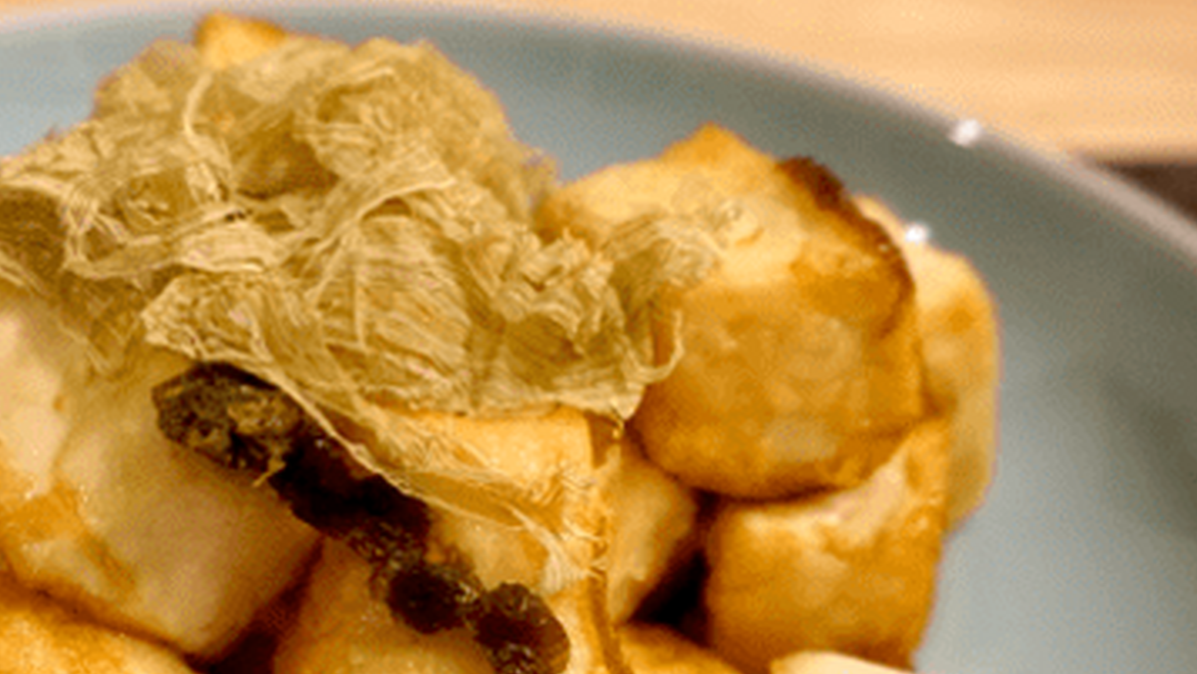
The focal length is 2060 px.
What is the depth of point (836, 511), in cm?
19.9
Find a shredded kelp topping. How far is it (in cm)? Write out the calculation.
Position in the image: (333, 246)
Endpoints: (5, 159), (668, 347)
Apparent size = √((668 − 5)² + (347 − 159)²) = 689 px
True size ≈ 6.5 cm
Distance = focal length × true size ÷ apparent size = 2060 × 6.5 ÷ 689 = 19.4 cm
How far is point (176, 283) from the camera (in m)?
0.185
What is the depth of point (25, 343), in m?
0.185
